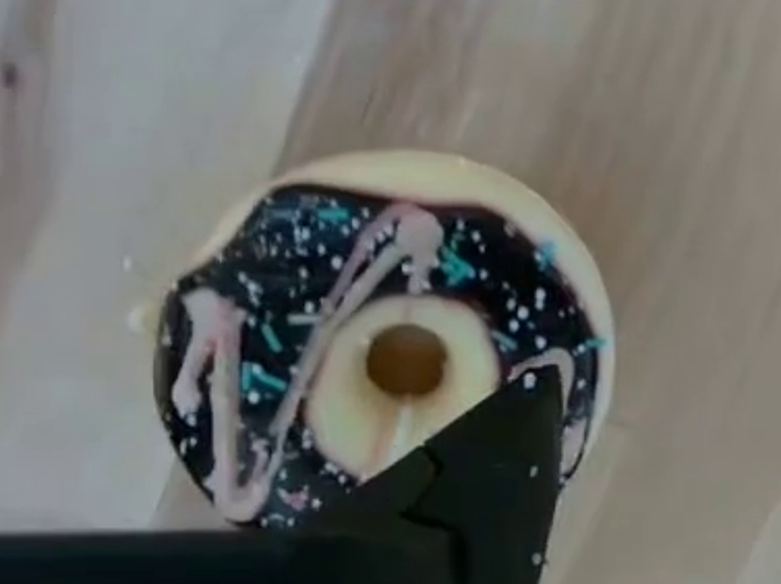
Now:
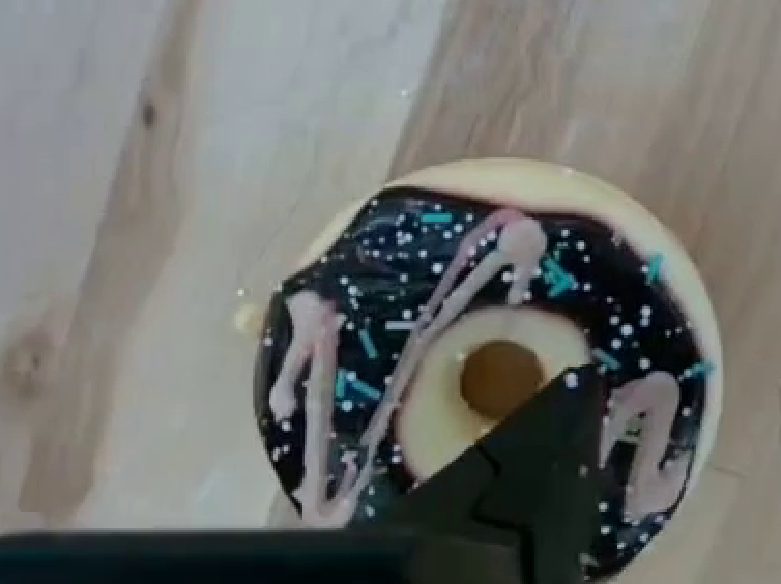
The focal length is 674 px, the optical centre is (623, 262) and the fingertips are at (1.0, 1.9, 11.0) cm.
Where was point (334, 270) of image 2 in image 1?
[232, 268]
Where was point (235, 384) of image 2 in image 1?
[124, 369]
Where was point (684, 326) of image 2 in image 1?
[577, 306]
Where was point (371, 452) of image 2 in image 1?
[281, 439]
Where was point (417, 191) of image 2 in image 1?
[312, 188]
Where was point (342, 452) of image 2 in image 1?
[252, 441]
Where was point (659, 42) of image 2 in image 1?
[556, 16]
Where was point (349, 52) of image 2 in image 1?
[237, 20]
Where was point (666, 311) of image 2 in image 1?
[559, 294]
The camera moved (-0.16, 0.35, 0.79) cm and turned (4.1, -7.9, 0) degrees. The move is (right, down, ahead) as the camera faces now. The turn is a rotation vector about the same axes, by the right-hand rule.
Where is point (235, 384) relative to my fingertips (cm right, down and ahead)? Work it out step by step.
Match in image 1: (124, 369)
Lens distortion: small, but the parallax is too slight for a reliable depth
Depth by eye ≈ 13.8 cm
Right of the camera = (x - centre x) * depth / focal length = (235 - 623) * 13.8 / 674 = -7.9 cm
Down from the camera = (y - centre y) * depth / focal length = (384 - 262) * 13.8 / 674 = 2.5 cm
Offset = (right, down, depth) - fingertips = (-7.9, 2.5, 13.8) - (1.0, 1.9, 11.0) = (-8.9, 0.6, 2.8) cm
Is that point where the fingertips would close? no
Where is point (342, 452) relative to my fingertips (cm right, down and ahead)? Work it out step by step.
Match in image 1: (252, 441)
Lens distortion: too large to triangulate
Depth by eye ≈ 10.7 cm
Right of the camera = (x - centre x) * depth / focal length = (342 - 623) * 10.7 / 674 = -4.5 cm
Down from the camera = (y - centre y) * depth / focal length = (452 - 262) * 10.7 / 674 = 3.0 cm
Offset = (right, down, depth) - fingertips = (-4.5, 3.0, 10.7) - (1.0, 1.9, 11.0) = (-5.5, 1.1, -0.3) cm
Is that point where the fingertips would close? no
